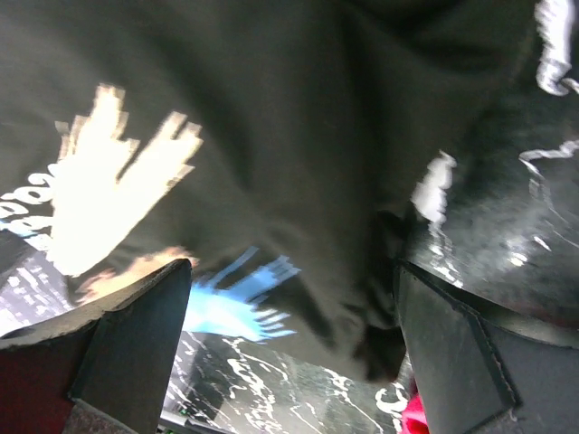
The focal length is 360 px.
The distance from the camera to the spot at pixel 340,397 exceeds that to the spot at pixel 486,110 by 0.163 m.
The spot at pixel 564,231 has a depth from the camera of 0.117 m.
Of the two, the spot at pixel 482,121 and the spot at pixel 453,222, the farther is the spot at pixel 453,222.
